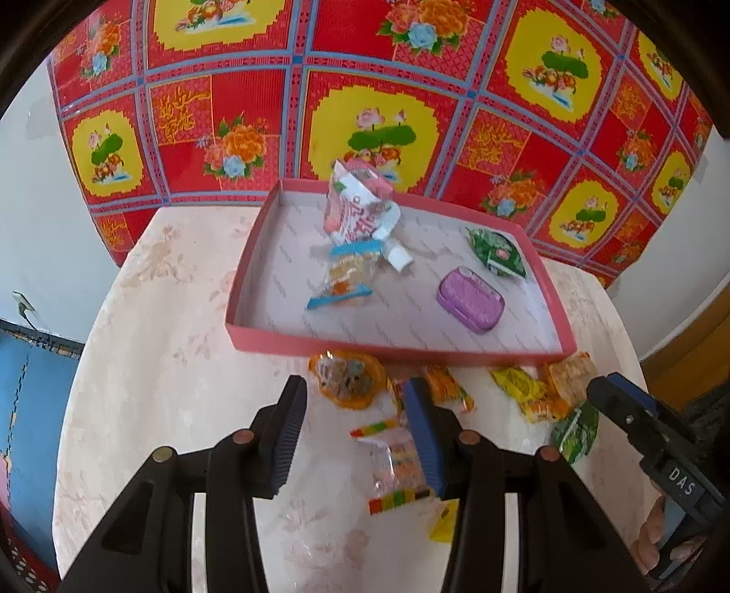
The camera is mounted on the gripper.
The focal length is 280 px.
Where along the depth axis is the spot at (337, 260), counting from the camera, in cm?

It's about 21.6 centimeters away.

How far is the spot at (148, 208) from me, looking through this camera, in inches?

Somewhere near 9.7 inches.

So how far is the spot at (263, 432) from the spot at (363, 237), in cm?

I'd say 16.7 centimeters.

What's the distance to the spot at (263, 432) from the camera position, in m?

Around 0.078 meters.

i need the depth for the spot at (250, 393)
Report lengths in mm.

Around 162 millimeters.

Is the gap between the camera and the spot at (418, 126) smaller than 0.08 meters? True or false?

False.

